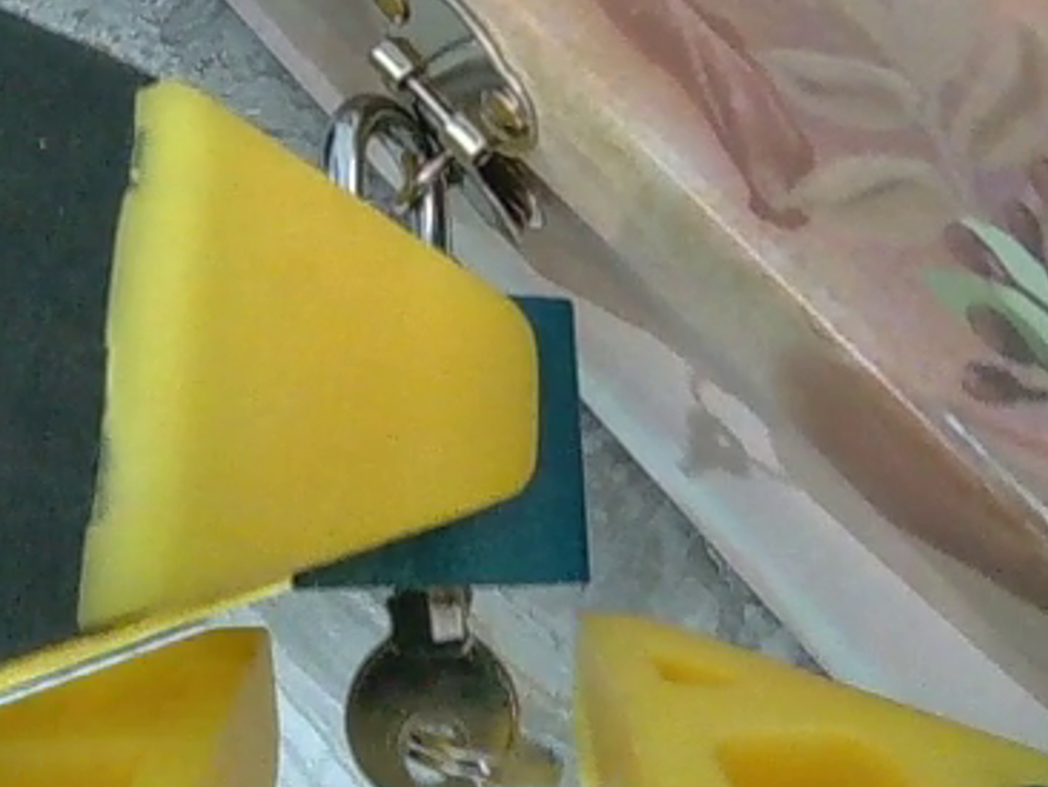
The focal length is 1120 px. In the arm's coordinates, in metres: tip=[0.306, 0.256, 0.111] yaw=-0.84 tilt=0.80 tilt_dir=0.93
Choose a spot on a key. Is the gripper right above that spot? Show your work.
Key: pixel (430, 702)
Where the gripper would land: (425, 676)
Error right in the picture ≈ 0.001 m
Error up in the picture ≈ -0.002 m
Picture right, in the arm's axes = (cos(yaw), sin(yaw)) = (cos(-0.84), sin(-0.84)) = (0.667, -0.745)
Picture up, in the arm's axes = (-sin(yaw), cos(yaw)) = (0.745, 0.667)
Move = error right × picture right + error up × picture up = 0.001 × (0.667, -0.745) + (-0.002) × (0.745, 0.667) = (-0.001, -0.002) m
Target = tip + move = (0.306, 0.256) + (-0.001, -0.002) = (0.305, 0.254) m
Distance to move = √((-0.001)² + (-0.002)²) = 0.002 m
Lined up (within 0.02 m)? 0.002 < 0.02, so yes
